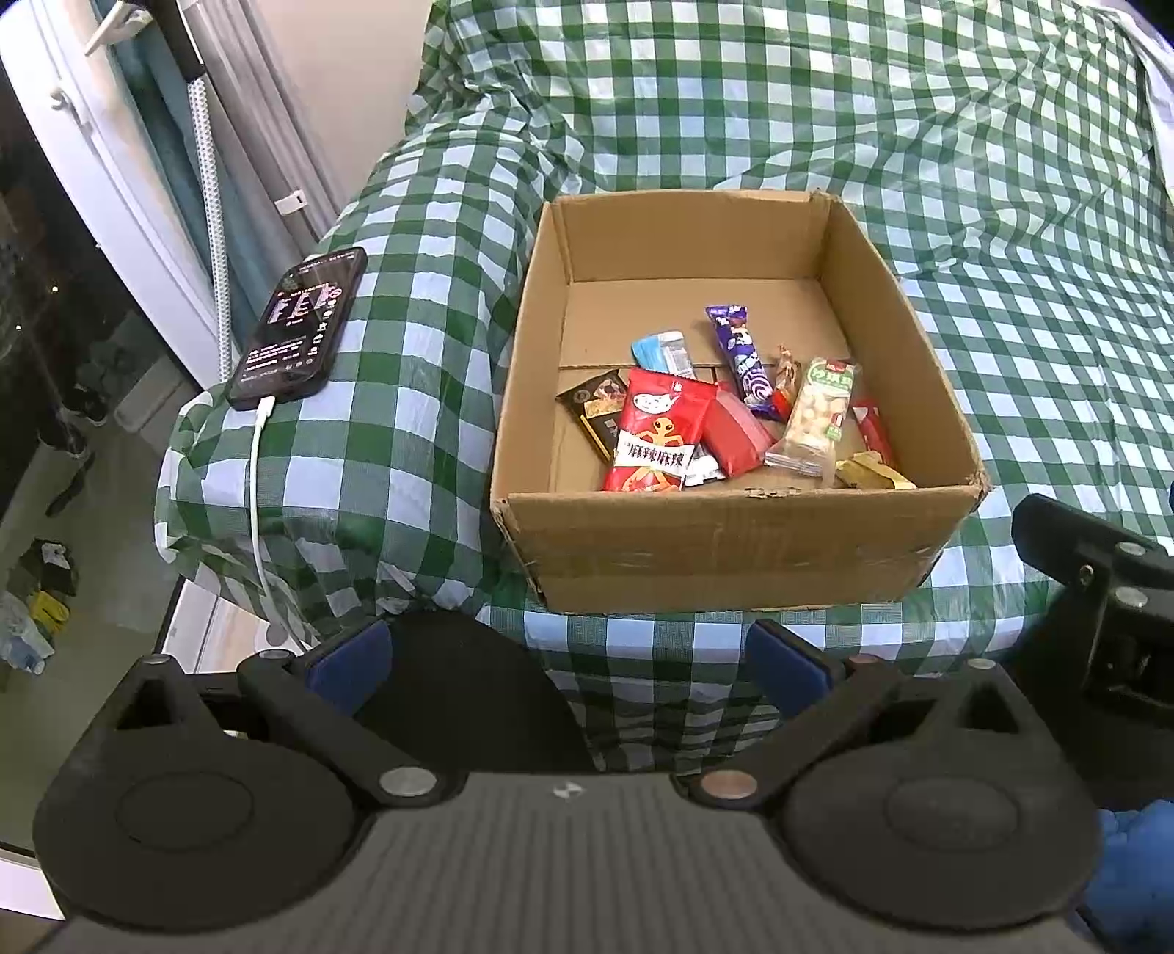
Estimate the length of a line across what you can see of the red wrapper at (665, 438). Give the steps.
True size: about 5.3 cm
Edge pixels: (620, 428), (696, 446)
Size in pixels = sqrt((696 - 620)^2 + (446 - 428)^2) = 78 px
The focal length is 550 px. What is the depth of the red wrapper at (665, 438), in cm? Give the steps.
Distance = focal length * true size / size in pixels = 550 * 5.3 / 78 = 37.4 cm
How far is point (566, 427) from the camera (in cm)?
42.7
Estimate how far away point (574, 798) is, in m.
0.057
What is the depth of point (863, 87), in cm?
50.2
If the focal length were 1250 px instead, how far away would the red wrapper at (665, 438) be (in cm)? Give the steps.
Distance = focal length * true size / size in pixels = 1250 * 5.3 / 78 = 84.9 cm
